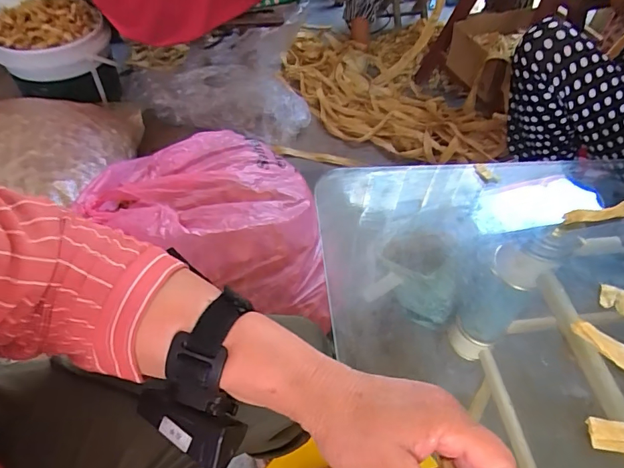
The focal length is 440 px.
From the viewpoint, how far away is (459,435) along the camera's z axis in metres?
0.228

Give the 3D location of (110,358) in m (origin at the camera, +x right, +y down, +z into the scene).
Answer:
(-0.129, 0.079, 0.283)

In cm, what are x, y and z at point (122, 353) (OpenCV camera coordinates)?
(-11.7, 7.4, 27.5)

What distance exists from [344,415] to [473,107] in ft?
3.924

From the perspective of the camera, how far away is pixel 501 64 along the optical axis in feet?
3.488

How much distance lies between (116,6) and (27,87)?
283 mm

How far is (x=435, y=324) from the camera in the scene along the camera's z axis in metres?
0.867

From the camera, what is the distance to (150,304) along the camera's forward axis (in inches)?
10.71

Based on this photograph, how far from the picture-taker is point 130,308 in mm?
269

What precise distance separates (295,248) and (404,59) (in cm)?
89.7

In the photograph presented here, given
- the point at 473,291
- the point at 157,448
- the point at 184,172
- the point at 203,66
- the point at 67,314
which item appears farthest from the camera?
the point at 203,66

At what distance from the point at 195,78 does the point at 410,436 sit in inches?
43.69

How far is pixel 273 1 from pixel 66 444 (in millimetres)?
1063

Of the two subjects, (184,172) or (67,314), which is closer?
(67,314)

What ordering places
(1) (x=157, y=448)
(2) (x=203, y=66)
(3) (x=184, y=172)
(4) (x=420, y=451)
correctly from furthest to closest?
1. (2) (x=203, y=66)
2. (3) (x=184, y=172)
3. (1) (x=157, y=448)
4. (4) (x=420, y=451)

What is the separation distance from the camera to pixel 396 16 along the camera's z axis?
1.749m

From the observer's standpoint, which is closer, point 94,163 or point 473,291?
point 473,291

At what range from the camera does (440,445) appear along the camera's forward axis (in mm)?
230

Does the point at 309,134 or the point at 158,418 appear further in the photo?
the point at 309,134

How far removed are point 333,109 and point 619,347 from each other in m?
1.060

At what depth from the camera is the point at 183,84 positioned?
113.1 cm

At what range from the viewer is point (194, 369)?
26.2 cm

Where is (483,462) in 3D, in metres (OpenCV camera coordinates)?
(0.090, 0.119, 0.226)
